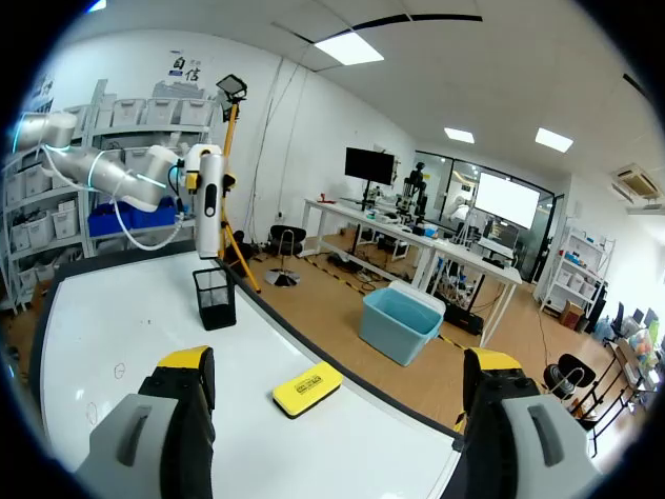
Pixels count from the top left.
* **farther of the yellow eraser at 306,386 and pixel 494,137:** pixel 494,137
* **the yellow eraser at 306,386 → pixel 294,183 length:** 3.04m
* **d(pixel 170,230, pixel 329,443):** 2.36m
